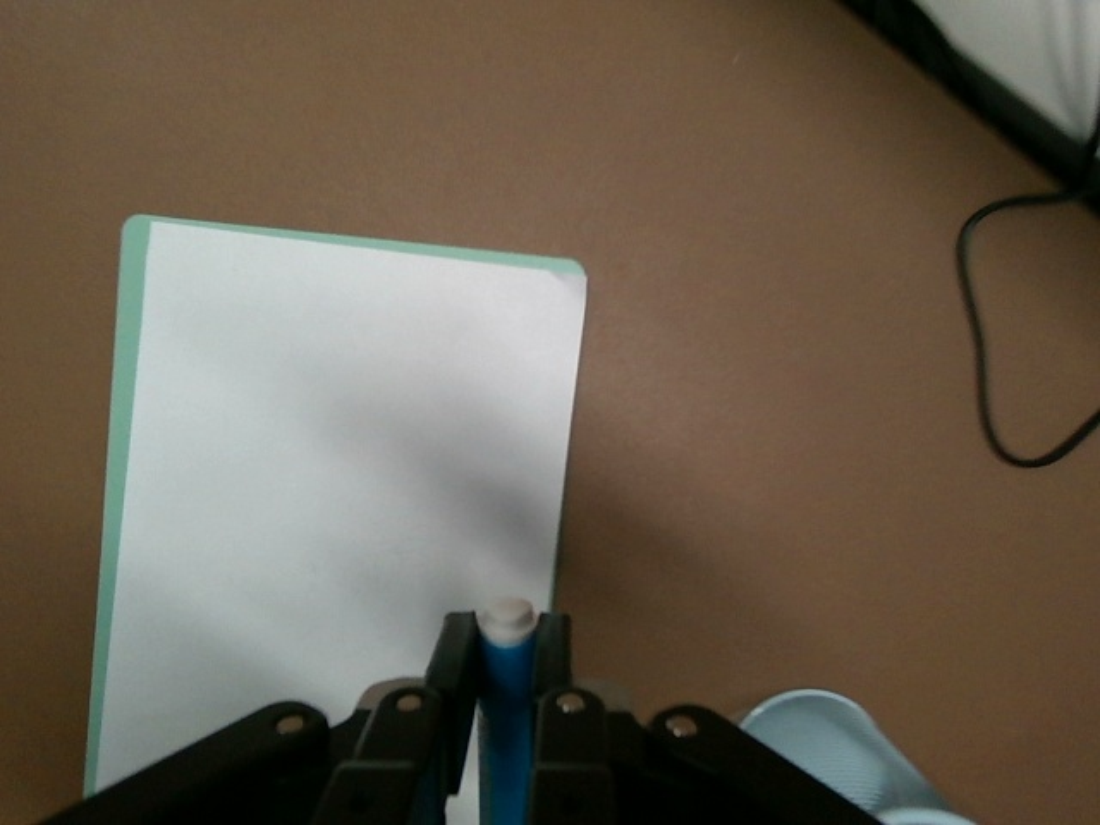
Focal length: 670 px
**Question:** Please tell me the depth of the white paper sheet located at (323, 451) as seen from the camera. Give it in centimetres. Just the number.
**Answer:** 32.2

